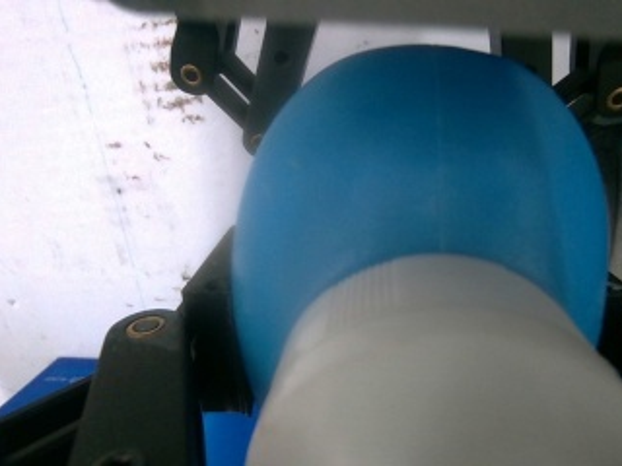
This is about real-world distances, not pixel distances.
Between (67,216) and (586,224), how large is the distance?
33.3cm

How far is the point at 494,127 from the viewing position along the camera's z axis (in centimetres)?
7.2

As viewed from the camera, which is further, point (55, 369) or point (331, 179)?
point (55, 369)

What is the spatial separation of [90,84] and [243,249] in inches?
9.68

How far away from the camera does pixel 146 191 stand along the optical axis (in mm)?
299

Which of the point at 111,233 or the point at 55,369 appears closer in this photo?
the point at 111,233

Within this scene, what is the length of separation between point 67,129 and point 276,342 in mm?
275

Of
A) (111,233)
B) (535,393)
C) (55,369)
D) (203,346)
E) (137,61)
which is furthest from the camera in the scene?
(55,369)

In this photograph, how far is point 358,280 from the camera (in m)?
0.067

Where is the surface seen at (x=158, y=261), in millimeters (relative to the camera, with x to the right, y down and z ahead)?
(-111, 21, 320)

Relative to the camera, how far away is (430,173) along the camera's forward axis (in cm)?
7.1

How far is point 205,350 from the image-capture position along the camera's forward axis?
0.094 metres

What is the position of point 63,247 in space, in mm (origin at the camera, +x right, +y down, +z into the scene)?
(-184, 11, 329)

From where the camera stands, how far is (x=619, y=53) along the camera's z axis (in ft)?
0.274

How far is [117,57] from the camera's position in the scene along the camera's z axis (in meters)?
0.267

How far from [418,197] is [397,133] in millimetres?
12

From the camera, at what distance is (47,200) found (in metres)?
0.316
